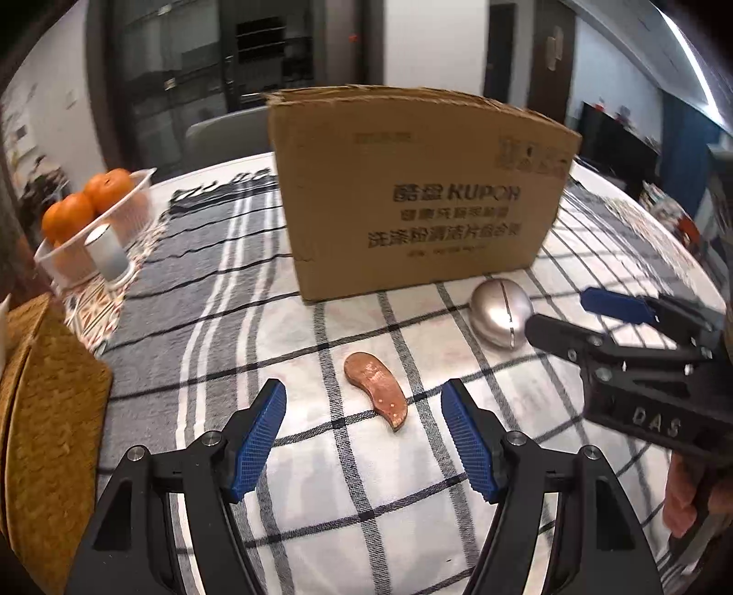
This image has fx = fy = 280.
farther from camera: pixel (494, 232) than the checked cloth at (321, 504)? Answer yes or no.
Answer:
yes
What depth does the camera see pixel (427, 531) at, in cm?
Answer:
In camera coordinates, pixel (427, 531) has a depth of 11.2 centimeters.
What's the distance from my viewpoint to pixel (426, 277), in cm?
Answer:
The depth of pixel (426, 277) is 22.7 centimeters.
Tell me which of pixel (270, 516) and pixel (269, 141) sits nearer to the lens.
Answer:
When pixel (270, 516) and pixel (269, 141) are compared by distance to the camera, the closer is pixel (270, 516).
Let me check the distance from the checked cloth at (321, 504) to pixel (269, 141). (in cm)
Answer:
The checked cloth at (321, 504) and pixel (269, 141) sit about 67.8 centimeters from each other.
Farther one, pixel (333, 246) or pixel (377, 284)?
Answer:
In this photo, of pixel (333, 246) and pixel (377, 284), the more distant one is pixel (377, 284).
